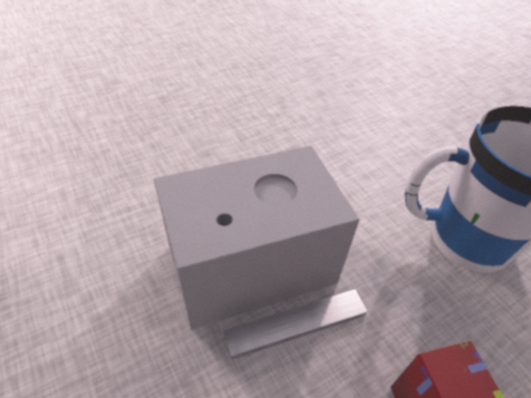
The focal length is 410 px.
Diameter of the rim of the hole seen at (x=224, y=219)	10 millimeters
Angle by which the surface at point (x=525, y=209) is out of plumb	3°
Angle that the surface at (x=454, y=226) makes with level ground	85°
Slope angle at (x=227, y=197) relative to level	0°
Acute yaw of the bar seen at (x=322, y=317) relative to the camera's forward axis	68°
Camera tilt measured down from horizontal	48°
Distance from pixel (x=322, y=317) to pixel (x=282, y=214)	82 millimeters
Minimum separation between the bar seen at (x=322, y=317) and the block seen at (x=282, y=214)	10 millimeters
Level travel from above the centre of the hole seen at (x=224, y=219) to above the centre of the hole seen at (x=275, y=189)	40 millimeters
